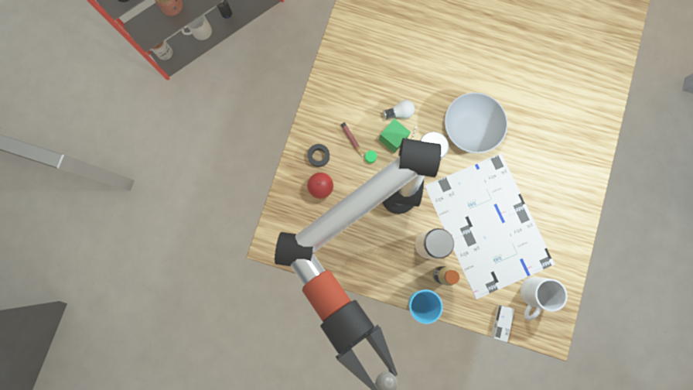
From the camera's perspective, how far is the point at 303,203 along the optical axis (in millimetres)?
1038

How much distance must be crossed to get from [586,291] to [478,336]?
519mm

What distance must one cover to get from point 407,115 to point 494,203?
30.5 cm

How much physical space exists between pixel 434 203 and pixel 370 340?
390mm

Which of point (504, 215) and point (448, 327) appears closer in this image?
point (504, 215)

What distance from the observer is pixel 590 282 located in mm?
1862

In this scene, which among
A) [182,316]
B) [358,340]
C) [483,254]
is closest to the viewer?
[358,340]

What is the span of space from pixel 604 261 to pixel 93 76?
2.478 meters

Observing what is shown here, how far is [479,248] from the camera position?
3.363 feet

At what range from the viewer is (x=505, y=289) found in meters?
1.011

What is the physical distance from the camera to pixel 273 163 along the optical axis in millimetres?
1928

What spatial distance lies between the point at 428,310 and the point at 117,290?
1473 mm

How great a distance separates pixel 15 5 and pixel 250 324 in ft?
6.198

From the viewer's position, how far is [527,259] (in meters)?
1.022

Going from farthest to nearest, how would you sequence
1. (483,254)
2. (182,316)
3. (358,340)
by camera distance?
(182,316) → (483,254) → (358,340)

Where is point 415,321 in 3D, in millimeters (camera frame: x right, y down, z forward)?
(299, 547, 1833)

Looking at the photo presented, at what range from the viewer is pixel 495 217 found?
1036 millimetres

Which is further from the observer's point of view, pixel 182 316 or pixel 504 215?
pixel 182 316

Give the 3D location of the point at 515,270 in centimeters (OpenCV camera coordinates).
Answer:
(40.6, 18.1, 101.8)

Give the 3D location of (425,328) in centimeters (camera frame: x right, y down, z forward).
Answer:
(34.2, 57.6, 182.9)

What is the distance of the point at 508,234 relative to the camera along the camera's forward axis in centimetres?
103.0

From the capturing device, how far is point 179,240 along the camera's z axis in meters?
1.876
